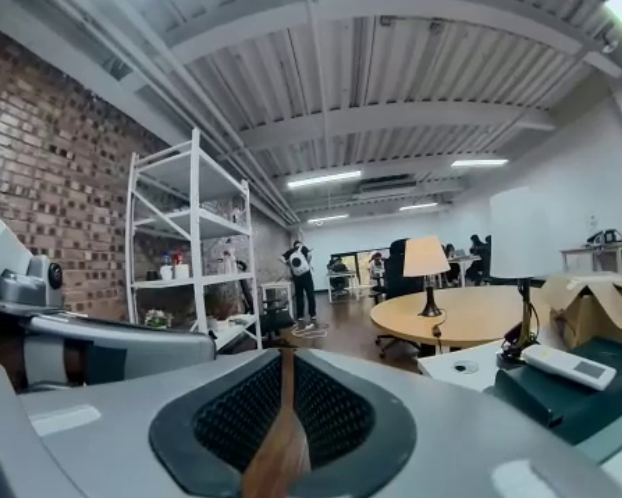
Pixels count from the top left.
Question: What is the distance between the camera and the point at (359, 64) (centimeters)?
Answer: about 176.4 cm

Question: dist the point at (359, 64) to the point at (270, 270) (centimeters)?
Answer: about 397.1 cm

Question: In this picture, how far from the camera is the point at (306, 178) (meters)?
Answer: about 3.318 m

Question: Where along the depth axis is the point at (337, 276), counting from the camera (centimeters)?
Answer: about 571.4 cm

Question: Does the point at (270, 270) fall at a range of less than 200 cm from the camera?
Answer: no

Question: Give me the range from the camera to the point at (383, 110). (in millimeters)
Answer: about 2413 mm

